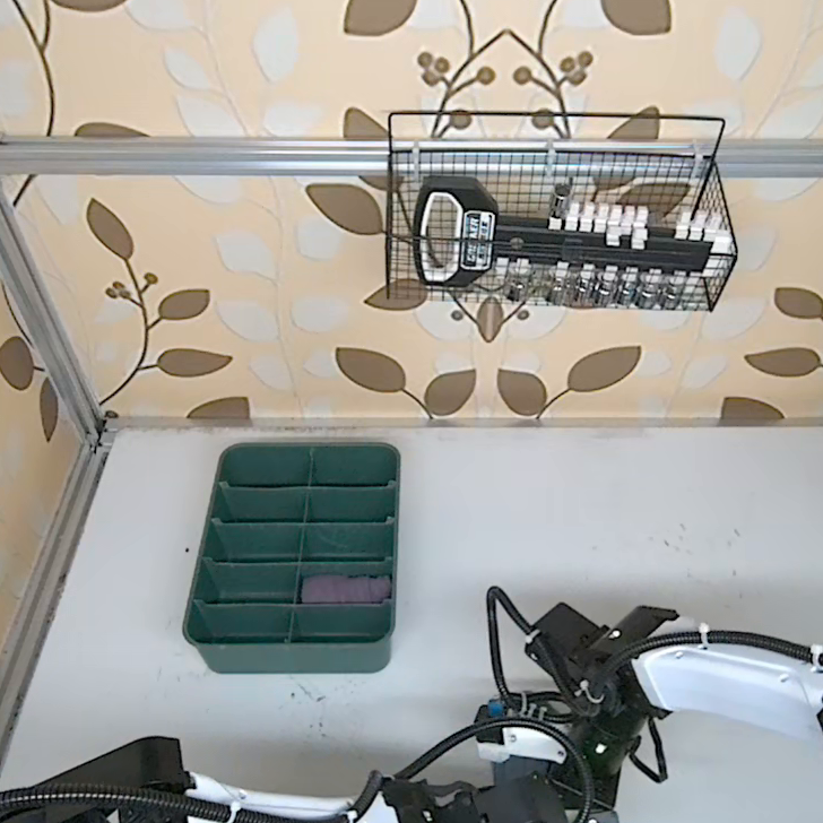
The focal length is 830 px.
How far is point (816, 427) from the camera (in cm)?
122.7
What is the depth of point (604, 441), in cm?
121.8
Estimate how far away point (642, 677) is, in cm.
65.5
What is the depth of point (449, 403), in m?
1.24
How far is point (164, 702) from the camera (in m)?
0.96
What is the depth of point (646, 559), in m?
1.10
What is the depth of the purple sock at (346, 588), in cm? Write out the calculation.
Endpoints: (301, 588), (392, 588)
Physical size: about 11.0 cm
Apparent size = 392 - 301 = 91 px
Distance from the camera = focal length * physical size / apparent size = 830 * 11.0 / 91 = 100.3 cm
